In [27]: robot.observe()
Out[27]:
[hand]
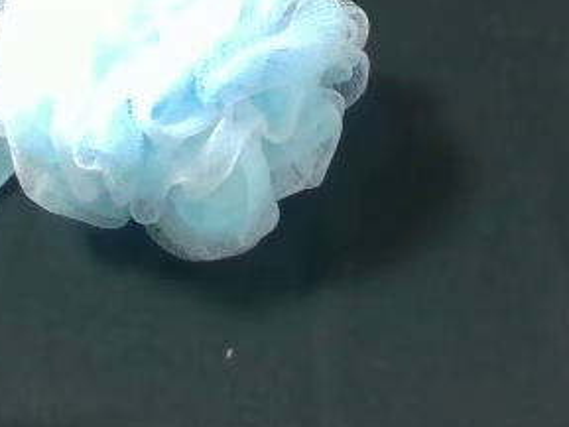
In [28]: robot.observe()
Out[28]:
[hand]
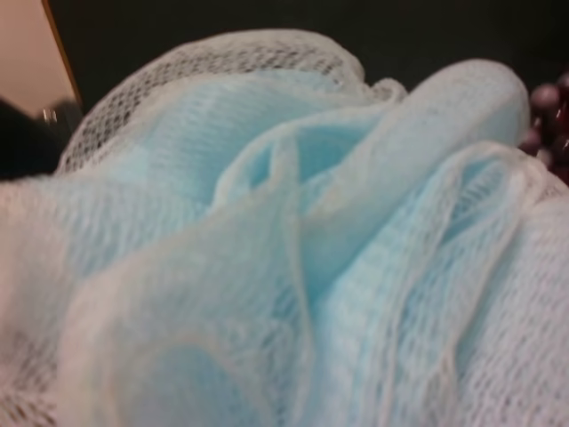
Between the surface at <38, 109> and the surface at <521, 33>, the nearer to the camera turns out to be the surface at <521, 33>.
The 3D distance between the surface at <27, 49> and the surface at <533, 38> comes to 19.2 in.
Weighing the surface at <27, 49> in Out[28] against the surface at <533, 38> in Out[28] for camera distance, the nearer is the surface at <533, 38> in Out[28].
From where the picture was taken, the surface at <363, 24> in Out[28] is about 18.8 in away.
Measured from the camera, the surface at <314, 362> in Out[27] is 17.8 in away.
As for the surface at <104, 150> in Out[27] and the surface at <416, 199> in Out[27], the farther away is the surface at <416, 199> in Out[27].
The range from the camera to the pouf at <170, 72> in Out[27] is 16.8 in.
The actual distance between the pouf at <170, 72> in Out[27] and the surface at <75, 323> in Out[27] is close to 4.4 in.
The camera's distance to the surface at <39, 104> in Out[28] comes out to 21.7 in.
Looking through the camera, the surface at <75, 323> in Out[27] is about 18.4 in away.
